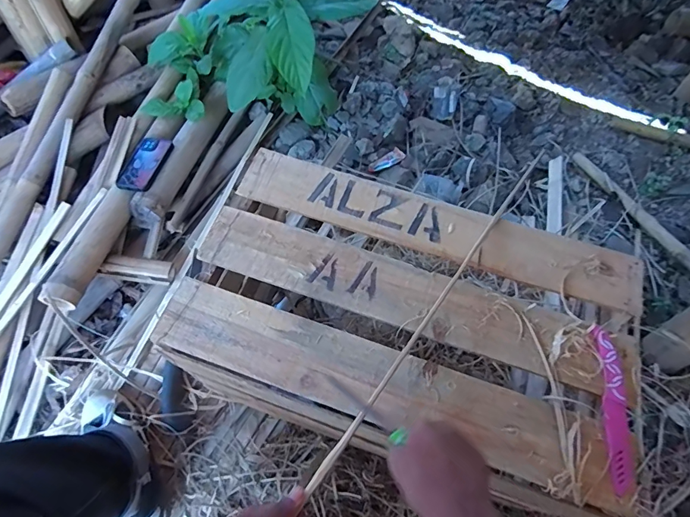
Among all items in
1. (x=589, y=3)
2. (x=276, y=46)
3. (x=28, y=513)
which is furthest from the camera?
(x=589, y=3)

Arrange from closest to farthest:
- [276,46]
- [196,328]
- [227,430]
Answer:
[196,328] < [227,430] < [276,46]

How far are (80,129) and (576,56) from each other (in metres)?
1.57

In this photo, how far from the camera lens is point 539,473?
1.559ft

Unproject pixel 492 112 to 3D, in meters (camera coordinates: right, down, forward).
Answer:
(0.461, -0.459, 1.331)

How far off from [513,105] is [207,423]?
4.110ft

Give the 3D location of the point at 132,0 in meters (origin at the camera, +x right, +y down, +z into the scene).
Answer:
(-0.615, -0.743, 1.176)

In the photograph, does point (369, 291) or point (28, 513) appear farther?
point (369, 291)

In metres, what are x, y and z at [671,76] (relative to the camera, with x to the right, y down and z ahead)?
(1.064, -0.595, 1.413)

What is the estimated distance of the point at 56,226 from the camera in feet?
3.01

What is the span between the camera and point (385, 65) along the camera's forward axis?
4.707 feet

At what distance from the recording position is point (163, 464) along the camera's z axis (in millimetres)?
768

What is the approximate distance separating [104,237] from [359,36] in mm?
1092

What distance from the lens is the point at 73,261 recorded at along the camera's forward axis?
83.4 cm

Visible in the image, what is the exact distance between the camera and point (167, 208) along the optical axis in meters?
0.98

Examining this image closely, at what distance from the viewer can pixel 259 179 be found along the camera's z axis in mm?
644

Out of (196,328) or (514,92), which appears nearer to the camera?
(196,328)

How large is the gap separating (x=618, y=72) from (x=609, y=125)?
248 millimetres

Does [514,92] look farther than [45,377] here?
Yes

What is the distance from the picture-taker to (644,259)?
3.549 feet

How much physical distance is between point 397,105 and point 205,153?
63.5 centimetres

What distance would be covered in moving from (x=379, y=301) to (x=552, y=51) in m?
1.37

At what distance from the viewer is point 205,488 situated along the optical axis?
2.465 ft
